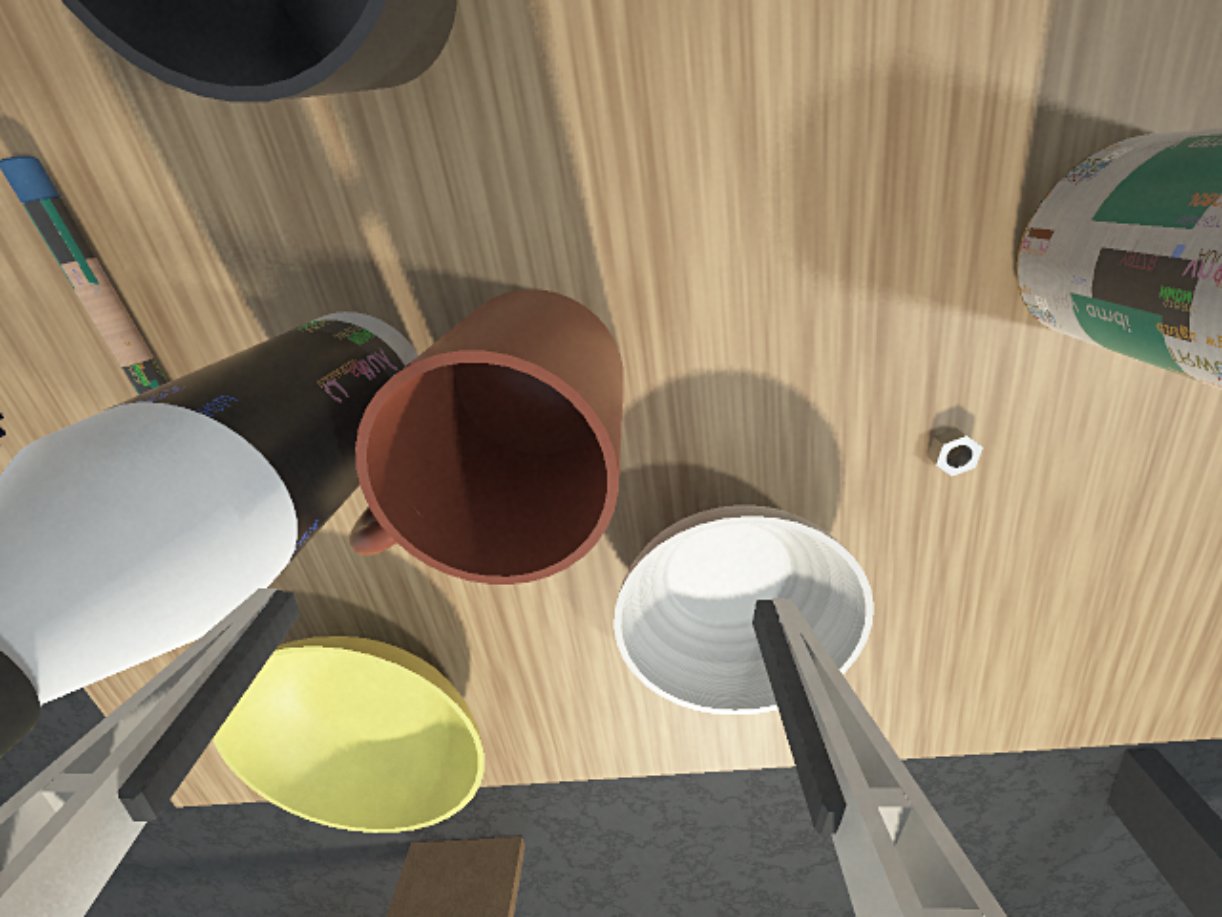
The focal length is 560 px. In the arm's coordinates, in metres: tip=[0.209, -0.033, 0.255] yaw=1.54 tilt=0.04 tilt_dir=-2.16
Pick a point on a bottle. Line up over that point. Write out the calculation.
Bottle: pixel (176, 507)
Where the gripper would land: (595, 335)
Gap right in the image ≈ -0.079 m
Gap up in the image ≈ -0.007 m
Image right, in the arm's axes = (cos(yaw), sin(yaw)) = (cos(1.54), sin(1.54)) = (0.031, 1.000)
Image up, in the arm's axes = (-sin(yaw), cos(yaw)) = (-1.000, 0.031)
Move = gap right * image right + gap up * image up = -0.079 * (0.031, 1.000) + (-0.007) * (-1.000, 0.031) = (0.005, -0.079) m
Target = tip + move = (0.209, -0.033) + (0.005, -0.079) = (0.214, -0.112) m
Length of the move = sqrt(0.005^2 + (-0.079)^2) = 0.079 m
Lined up before the move (within 0.02 m)? 0.079 >= 0.02, so no
